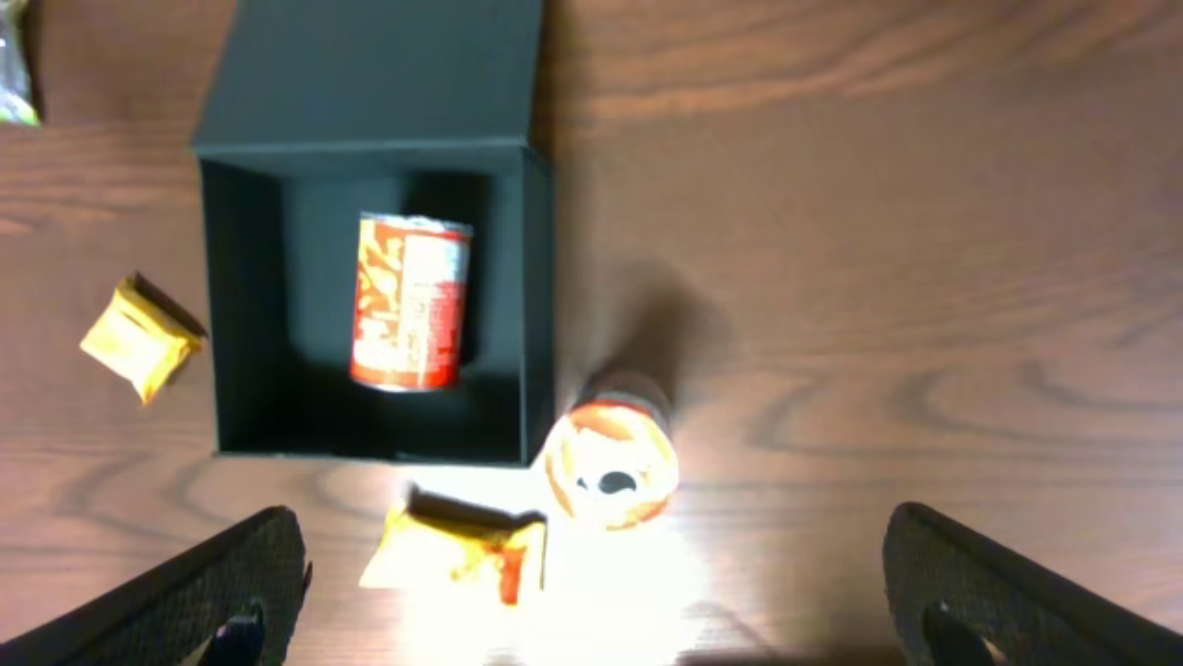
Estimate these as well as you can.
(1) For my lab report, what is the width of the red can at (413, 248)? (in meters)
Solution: 0.062
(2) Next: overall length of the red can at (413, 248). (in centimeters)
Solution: 10.2
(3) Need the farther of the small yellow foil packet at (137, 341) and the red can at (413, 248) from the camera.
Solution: small yellow foil packet
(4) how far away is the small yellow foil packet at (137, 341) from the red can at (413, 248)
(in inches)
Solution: 9.4
